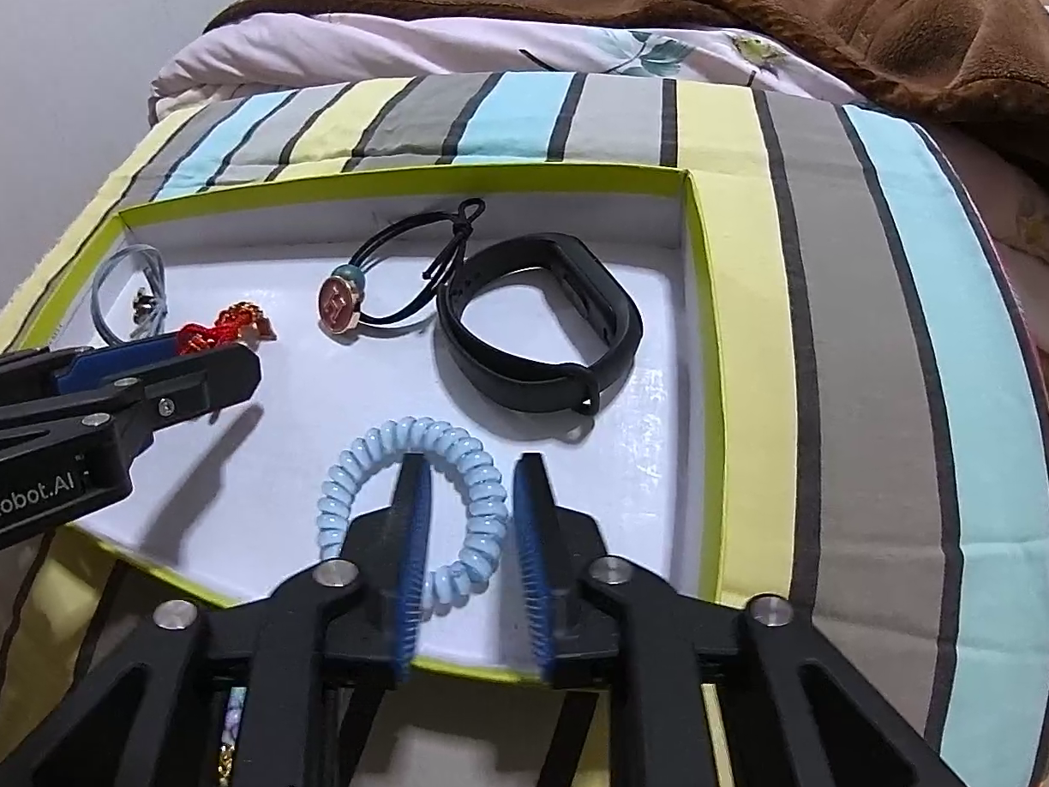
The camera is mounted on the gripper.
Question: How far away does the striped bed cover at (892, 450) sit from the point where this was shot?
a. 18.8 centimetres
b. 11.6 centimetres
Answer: b

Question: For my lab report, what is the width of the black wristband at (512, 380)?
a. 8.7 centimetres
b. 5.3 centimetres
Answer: b

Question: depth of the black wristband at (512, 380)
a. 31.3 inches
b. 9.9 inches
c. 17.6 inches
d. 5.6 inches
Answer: d

